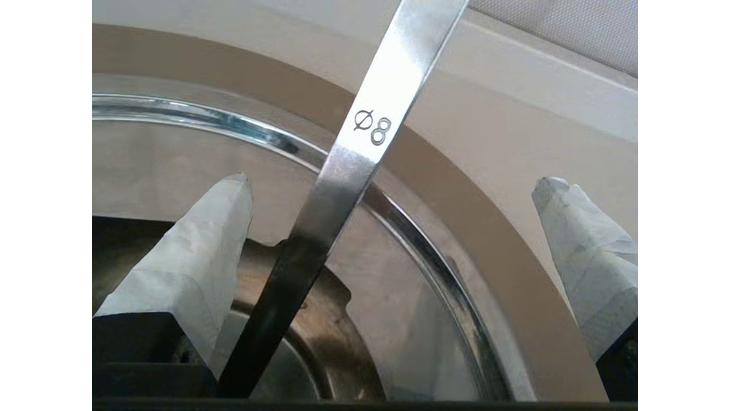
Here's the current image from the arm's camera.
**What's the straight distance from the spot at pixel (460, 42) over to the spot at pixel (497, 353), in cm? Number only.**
18.1

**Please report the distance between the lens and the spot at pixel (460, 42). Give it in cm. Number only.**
22.9

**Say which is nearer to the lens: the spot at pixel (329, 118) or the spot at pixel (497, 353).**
spot at pixel (497, 353)

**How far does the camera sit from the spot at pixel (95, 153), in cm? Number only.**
13.7

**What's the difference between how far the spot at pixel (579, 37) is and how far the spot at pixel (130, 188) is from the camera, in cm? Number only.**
10.3

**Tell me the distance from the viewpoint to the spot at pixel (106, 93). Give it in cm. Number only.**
14.6

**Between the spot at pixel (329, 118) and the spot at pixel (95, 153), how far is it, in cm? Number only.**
9.6

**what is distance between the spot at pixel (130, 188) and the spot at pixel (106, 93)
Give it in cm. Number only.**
4.2

